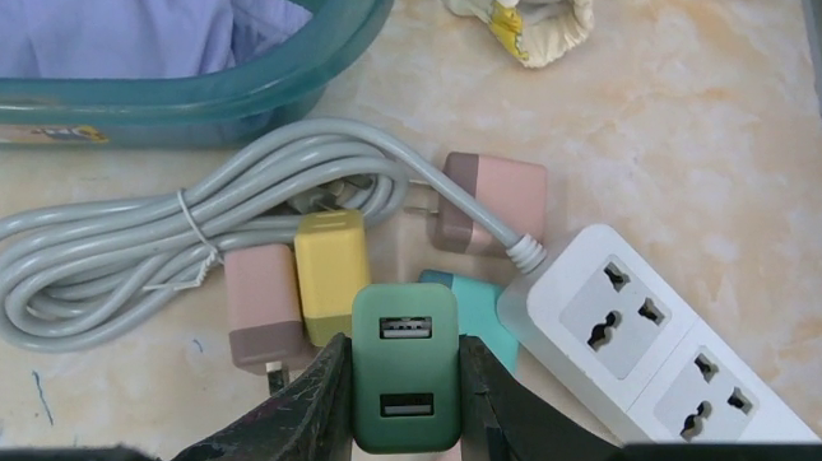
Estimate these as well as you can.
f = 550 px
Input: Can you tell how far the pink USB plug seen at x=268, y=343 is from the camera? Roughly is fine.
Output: 0.20m.
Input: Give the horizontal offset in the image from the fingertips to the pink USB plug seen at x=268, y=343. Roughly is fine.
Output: 0.06m left.
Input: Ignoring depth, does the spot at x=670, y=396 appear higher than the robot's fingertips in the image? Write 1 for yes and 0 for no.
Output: 0.
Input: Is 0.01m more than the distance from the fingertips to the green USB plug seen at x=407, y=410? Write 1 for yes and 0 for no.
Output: 0
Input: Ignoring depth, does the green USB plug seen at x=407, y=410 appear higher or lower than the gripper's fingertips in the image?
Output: Lower.
